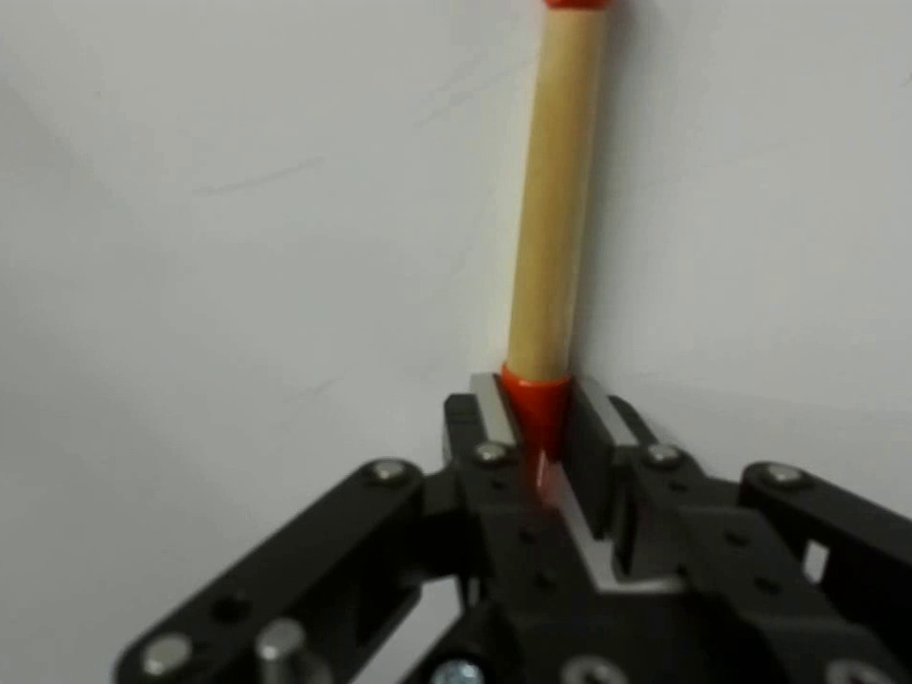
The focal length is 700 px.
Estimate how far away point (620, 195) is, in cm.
14.7
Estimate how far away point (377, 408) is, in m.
0.178
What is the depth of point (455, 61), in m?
0.139
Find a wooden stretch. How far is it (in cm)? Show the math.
Pixel: (552, 209)
Edge pixels: (518, 230), (584, 237)
Span in pixels = √((584 − 518)² + (237 − 230)²) = 66 px
True span ≈ 1.4 cm
Depth = focal length × true span ÷ span in pixels = 700 × 1.4 ÷ 66 = 14.8 cm
